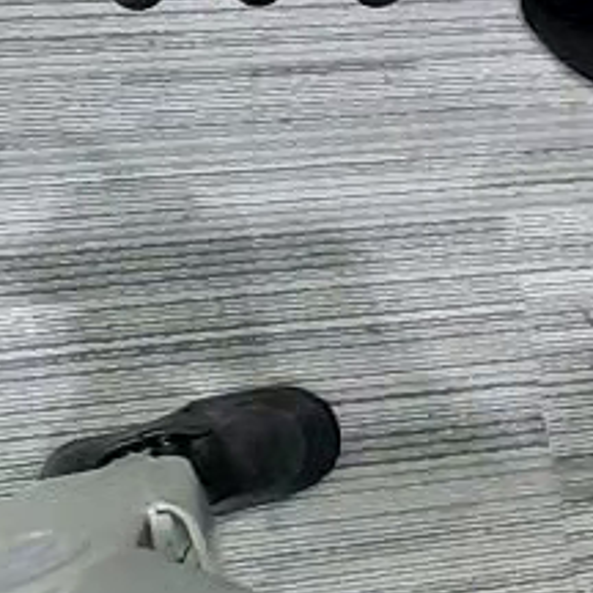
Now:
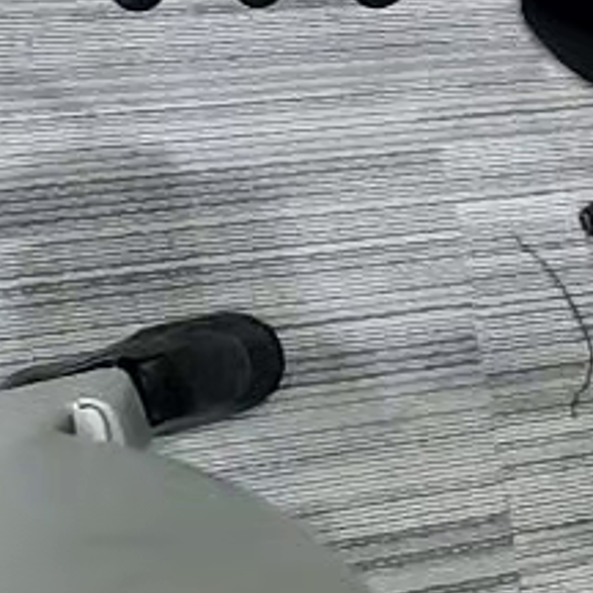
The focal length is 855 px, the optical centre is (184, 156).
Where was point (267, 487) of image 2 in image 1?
[324, 574]
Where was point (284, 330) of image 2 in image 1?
[340, 406]
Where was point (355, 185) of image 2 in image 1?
[413, 253]
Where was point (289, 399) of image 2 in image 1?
[346, 479]
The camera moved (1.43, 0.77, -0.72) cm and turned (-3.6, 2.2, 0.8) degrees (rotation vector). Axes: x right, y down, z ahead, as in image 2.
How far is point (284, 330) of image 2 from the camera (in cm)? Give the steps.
Same point in image 1: (340, 406)
Lens distortion: small
With the camera's turn undone = (340, 406) rotated by (3.6, -2.2, -0.8) degrees = (307, 345)
Parallax in x = 307 - 284 = 23 px
Pixels from centre = 307 - 184 = 123 px
Depth = (focal length * move right - pixels from centre * move ahead) / parallax = (855 * 1.43 - 123 * (-0.72)) / 23 = (1222.65 - (-88.56)) / 23 = 1311.21 / 23 = 57.0 cm
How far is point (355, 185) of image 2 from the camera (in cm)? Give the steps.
Same point in image 1: (413, 253)
Lens distortion: small
With the camera's turn undone = (413, 253) rotated by (3.6, -2.2, -0.8) degrees = (378, 195)
Parallax in x = 378 - 355 = 23 px
Pixels from centre = 378 - 184 = 194 px
Depth = (focal length * move right - pixels from centre * move ahead) / parallax = (855 * 1.43 - 194 * (-0.72)) / 23 = (1222.65 - (-139.68)) / 23 = 1362.33 / 23 = 59.2 cm
